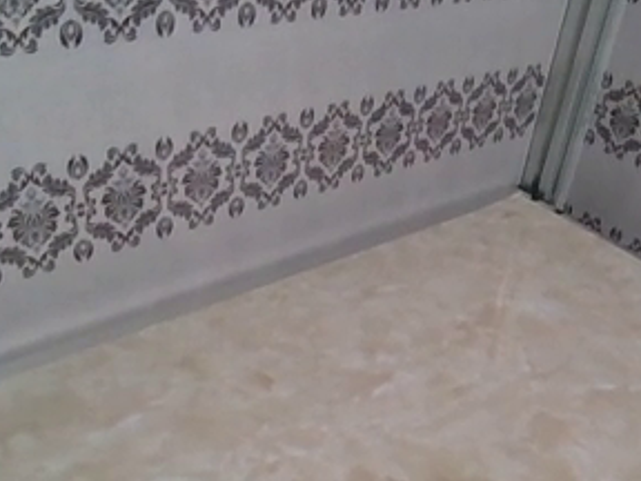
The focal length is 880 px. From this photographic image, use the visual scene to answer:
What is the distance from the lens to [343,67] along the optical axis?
0.65m

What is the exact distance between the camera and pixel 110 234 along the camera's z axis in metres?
0.57

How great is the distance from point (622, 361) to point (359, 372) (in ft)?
0.63

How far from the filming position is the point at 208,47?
56.4 centimetres

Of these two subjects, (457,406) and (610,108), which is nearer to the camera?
(457,406)

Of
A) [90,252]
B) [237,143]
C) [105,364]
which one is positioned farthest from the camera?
[237,143]

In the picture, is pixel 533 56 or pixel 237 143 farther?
pixel 533 56

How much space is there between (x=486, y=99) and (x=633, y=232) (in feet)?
0.65

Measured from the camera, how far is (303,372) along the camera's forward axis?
21.48 inches

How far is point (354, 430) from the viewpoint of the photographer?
0.50 metres

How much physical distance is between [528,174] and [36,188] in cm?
51.3

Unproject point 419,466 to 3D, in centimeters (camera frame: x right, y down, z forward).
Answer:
(5.6, 12.7, 48.2)

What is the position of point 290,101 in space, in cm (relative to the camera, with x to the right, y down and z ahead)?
(-2.0, -9.5, 63.0)

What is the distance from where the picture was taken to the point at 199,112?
580 millimetres

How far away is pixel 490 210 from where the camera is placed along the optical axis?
779 millimetres

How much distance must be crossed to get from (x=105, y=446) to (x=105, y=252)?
14.7 cm

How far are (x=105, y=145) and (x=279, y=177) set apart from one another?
0.15 m

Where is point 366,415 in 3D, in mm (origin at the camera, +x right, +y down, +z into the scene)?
(27, 105, 517)

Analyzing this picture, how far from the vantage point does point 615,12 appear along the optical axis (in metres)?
0.79

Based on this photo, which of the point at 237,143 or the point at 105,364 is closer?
the point at 105,364

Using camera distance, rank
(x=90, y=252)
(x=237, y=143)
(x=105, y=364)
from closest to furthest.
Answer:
(x=105, y=364) → (x=90, y=252) → (x=237, y=143)

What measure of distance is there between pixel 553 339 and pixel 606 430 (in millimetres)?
98

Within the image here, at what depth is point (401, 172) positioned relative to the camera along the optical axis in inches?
29.40
